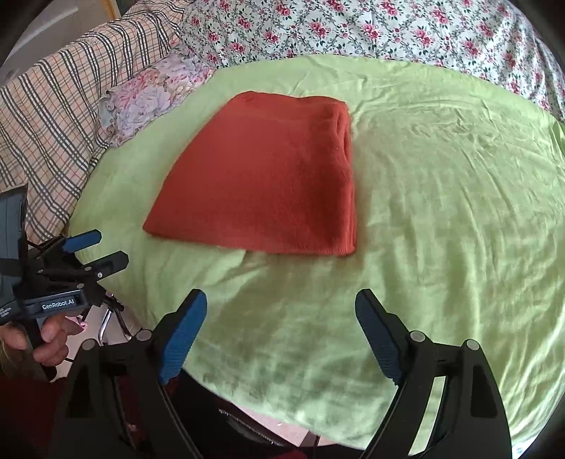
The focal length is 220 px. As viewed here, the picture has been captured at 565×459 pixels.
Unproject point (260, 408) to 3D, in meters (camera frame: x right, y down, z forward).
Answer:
(-0.016, 0.131, 0.126)

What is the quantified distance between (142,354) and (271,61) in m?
0.753

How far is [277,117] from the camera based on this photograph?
31.1cm

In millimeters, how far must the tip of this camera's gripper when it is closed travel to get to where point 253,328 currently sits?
48

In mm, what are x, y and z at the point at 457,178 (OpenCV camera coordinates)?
(193, -62, 176)

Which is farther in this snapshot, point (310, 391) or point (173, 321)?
point (310, 391)

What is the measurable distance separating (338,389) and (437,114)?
1.419ft

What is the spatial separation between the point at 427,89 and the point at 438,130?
19.8cm

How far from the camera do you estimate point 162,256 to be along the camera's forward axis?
22.1 centimetres

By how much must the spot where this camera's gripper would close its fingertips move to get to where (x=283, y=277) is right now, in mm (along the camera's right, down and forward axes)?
(0, -2, 45)

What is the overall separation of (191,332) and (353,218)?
0.481 feet

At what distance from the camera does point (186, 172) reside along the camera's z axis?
9.93 inches

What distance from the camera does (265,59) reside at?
0.536m

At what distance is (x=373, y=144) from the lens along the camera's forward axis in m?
0.254

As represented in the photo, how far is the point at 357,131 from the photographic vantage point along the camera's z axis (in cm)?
29.1

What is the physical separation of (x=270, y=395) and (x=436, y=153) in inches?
12.18

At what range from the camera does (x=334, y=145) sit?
21.1 cm

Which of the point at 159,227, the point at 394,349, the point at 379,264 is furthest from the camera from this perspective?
the point at 159,227

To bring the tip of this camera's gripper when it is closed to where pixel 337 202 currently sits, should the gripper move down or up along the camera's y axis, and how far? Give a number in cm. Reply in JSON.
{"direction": "up", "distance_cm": 6.2}

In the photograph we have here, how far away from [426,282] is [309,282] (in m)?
0.088

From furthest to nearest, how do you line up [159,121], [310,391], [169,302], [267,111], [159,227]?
[159,121] > [267,111] > [159,227] > [169,302] > [310,391]

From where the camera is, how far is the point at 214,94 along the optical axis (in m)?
0.507

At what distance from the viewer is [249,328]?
15.5cm

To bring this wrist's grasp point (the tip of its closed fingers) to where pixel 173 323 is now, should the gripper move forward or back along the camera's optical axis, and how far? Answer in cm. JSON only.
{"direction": "back", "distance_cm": 5.1}

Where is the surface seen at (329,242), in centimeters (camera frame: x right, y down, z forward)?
(3.5, 0.5, 15.5)

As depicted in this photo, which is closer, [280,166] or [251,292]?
[251,292]

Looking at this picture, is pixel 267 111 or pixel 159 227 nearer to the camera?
pixel 159 227
